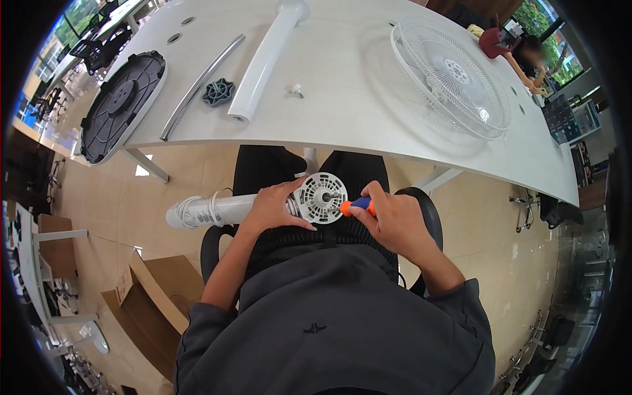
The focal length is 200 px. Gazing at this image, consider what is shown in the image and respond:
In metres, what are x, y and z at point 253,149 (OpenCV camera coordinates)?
(-0.200, -0.165, 0.638)

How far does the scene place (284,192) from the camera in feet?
1.35

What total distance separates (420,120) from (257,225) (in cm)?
44.7

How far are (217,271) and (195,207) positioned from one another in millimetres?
182

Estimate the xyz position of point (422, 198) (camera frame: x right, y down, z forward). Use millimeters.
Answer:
(300, 0, 503)

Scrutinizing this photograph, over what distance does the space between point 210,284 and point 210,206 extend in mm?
184

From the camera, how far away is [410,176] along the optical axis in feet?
4.23

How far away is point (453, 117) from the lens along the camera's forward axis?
0.35 meters

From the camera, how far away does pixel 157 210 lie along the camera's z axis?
3.503ft

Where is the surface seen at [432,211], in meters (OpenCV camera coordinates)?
(0.326, 0.033, 0.483)

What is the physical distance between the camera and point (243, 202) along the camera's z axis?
17.52 inches

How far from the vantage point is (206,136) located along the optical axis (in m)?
0.37

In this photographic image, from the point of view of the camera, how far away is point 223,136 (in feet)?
1.22

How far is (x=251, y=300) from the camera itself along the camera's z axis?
334 mm

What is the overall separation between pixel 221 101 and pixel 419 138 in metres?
0.45

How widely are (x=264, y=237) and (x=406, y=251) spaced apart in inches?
13.30

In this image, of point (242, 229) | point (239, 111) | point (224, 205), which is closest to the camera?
point (239, 111)

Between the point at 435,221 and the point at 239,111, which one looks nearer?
the point at 239,111

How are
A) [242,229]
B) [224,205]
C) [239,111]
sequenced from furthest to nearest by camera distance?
[224,205]
[242,229]
[239,111]

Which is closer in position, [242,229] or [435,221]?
[242,229]

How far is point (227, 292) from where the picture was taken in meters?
0.36

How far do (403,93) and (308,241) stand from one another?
0.43 metres

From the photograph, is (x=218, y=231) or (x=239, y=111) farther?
(x=218, y=231)
